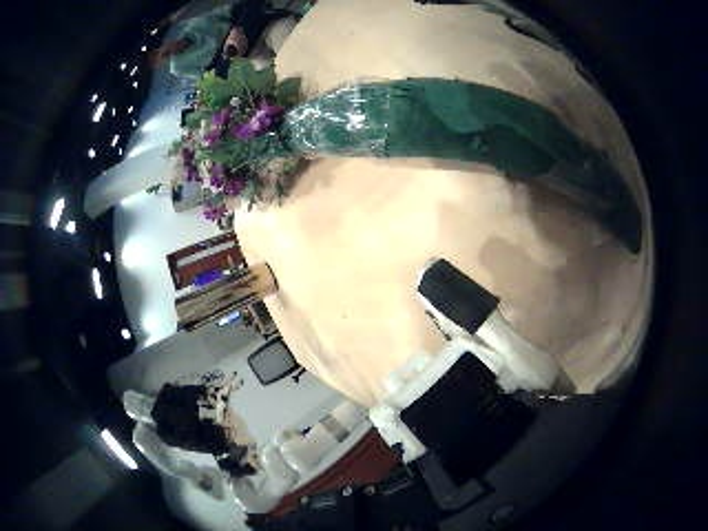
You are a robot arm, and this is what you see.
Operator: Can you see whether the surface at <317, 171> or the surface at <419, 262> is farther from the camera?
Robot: The surface at <317, 171>
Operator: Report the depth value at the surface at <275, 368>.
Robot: About 172.8 cm
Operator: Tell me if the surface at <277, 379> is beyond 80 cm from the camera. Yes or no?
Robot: Yes
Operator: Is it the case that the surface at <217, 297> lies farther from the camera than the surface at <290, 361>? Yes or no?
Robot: No
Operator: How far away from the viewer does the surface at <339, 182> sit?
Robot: About 16.9 cm
